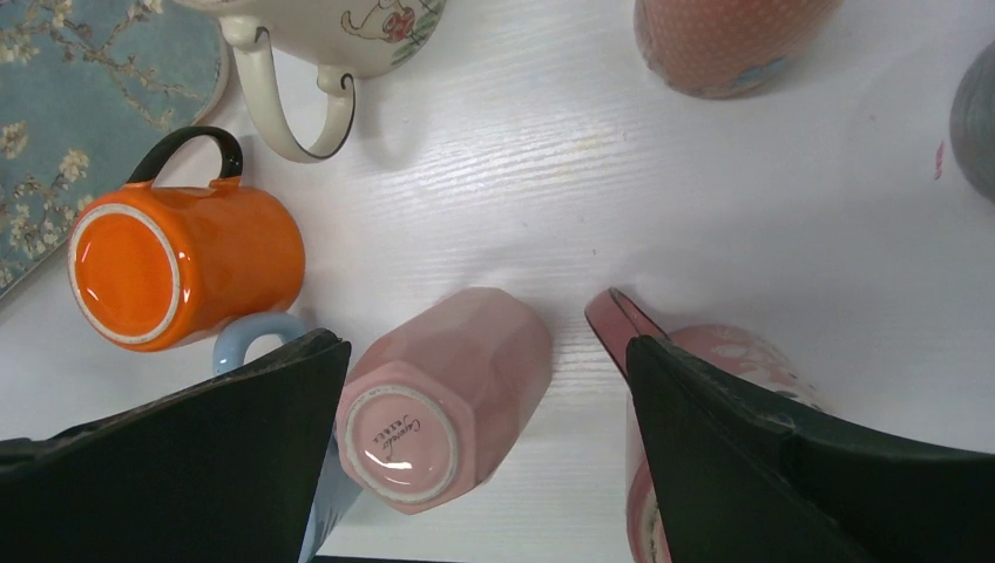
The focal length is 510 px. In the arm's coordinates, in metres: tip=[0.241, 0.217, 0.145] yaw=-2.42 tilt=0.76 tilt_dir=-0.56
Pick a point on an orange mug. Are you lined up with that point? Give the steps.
Orange mug: pixel (184, 252)
Going straight down, the gripper lands at: (553, 277)
Gap right in the image ≈ -0.163 m
Gap up in the image ≈ 0.015 m
Image right, in the arm's axes = (cos(yaw), sin(yaw)) = (cos(-2.42), sin(-2.42)) = (-0.751, -0.661)
Image up, in the arm's axes = (-sin(yaw), cos(yaw)) = (0.661, -0.751)
Move = gap right * image right + gap up * image up = -0.163 * (-0.751, -0.661) + 0.015 * (0.661, -0.751) = (0.132, 0.096) m
Goal = tip + move = (0.241, 0.217) + (0.132, 0.096) = (0.373, 0.313) m
Distance to move = sqrt(0.132^2 + 0.096^2) = 0.163 m
Lined up (within 0.02 m)? 0.163 >= 0.02, so no
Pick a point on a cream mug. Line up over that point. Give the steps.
Cream mug: pixel (353, 35)
Going straight down, the gripper lands at: (553, 277)
Gap right in the image ≈ -0.087 m
Gap up in the image ≈ 0.115 m
Image right, in the arm's axes = (cos(yaw), sin(yaw)) = (cos(-2.42), sin(-2.42)) = (-0.751, -0.661)
Image up, in the arm's axes = (-sin(yaw), cos(yaw)) = (0.661, -0.751)
Move = gap right * image right + gap up * image up = -0.087 * (-0.751, -0.661) + 0.115 * (0.661, -0.751) = (0.141, -0.029) m
Goal = tip + move = (0.241, 0.217) + (0.141, -0.029) = (0.382, 0.188) m
Distance to move = sqrt(0.141^2 + (-0.029)^2) = 0.144 m
Lined up already (within 0.02 m)? 0.144 >= 0.02, so no
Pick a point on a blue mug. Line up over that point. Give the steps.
Blue mug: pixel (337, 492)
Going straight down, the gripper lands at: (553, 277)
Gap right in the image ≈ -0.103 m
Gap up in the image ≈ -0.112 m
Image right, in the arm's axes = (cos(yaw), sin(yaw)) = (cos(-2.42), sin(-2.42)) = (-0.751, -0.661)
Image up, in the arm's axes = (-sin(yaw), cos(yaw)) = (0.661, -0.751)
Move = gap right * image right + gap up * image up = -0.103 * (-0.751, -0.661) + (-0.112) * (0.661, -0.751) = (0.003, 0.152) m
Goal = tip + move = (0.241, 0.217) + (0.003, 0.152) = (0.244, 0.369) m
Distance to move = sqrt(0.003^2 + 0.152^2) = 0.152 m
Lined up already (within 0.02 m)? 0.152 >= 0.02, so no
